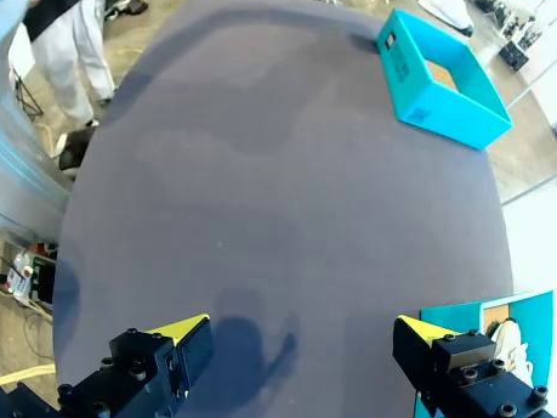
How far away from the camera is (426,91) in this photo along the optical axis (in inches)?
16.25

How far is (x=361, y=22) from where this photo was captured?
0.684 metres

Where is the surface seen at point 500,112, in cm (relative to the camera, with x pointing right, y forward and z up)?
(57.6, 45.1, 27.6)

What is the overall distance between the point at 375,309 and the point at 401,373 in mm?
130

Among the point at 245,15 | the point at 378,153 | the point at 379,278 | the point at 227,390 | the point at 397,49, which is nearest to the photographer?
the point at 227,390

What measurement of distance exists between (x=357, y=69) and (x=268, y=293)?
1.846 feet

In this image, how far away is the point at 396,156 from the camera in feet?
1.563

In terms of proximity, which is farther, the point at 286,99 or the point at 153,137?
the point at 286,99

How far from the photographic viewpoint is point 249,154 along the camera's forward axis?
430 millimetres

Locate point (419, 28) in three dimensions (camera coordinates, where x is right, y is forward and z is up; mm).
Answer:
(410, 555, 573)

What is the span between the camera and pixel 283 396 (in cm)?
30.0

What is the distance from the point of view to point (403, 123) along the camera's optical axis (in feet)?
1.696

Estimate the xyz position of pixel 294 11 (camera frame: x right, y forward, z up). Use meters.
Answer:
(0.031, 0.647, 0.642)

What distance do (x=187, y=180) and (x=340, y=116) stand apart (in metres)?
0.322

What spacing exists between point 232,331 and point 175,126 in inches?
14.25

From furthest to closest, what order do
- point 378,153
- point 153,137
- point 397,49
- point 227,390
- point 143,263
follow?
point 397,49, point 378,153, point 153,137, point 143,263, point 227,390

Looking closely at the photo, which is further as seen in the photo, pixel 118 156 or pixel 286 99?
pixel 286 99

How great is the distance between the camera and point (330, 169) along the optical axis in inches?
17.33

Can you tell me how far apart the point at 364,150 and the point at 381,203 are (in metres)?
0.113

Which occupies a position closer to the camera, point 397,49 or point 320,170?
point 320,170

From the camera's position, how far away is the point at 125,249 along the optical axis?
1.136 ft

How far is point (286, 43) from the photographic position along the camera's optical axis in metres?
0.566

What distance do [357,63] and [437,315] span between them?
611 mm
